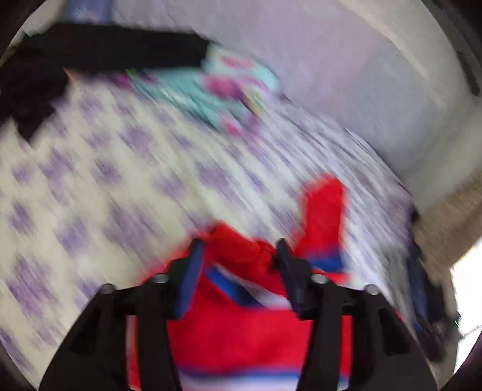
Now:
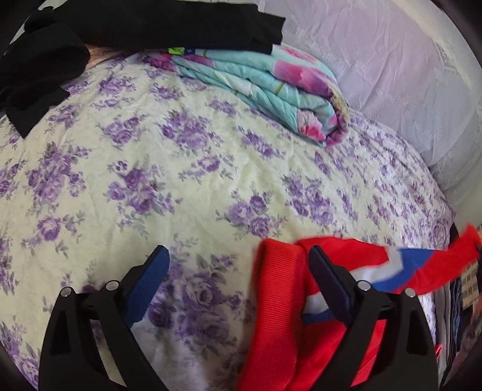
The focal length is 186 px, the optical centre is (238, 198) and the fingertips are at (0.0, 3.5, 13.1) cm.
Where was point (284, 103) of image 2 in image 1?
[208, 108]
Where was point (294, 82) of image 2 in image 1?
[215, 92]
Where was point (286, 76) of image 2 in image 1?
[209, 88]
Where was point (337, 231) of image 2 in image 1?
[241, 204]
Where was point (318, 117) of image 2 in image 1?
[235, 116]
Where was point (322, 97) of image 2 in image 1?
[237, 101]
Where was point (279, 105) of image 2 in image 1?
[204, 110]
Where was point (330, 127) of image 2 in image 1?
[246, 124]
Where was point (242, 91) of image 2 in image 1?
[178, 102]
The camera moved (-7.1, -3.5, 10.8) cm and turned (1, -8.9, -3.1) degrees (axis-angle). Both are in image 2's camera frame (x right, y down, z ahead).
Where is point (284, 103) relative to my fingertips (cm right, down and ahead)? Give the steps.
In image 1: (208, 108)
Lens distortion: too large to triangulate
Estimated depth ≈ 26.6 cm
Right of the camera ≈ 7.5 cm
Down from the camera ≈ -15.5 cm
Offset = (right, down, depth) − fingertips = (7.5, -15.5, 26.6) − (0.0, 3.5, 13.1) = (7.5, -19.0, 13.5) cm
Would the fingertips close on that exact spot? no
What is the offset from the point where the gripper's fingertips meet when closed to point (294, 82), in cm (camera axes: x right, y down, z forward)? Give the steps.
In image 1: (215, 92)
Lens distortion: too large to triangulate
Estimated depth ≈ 24.8 cm
Right of the camera ≈ 9.1 cm
Down from the camera ≈ -18.7 cm
Offset = (right, down, depth) − fingertips = (9.1, -18.7, 24.8) − (0.0, 3.5, 13.1) = (9.1, -22.2, 11.7) cm
Would the fingertips close on that exact spot? no
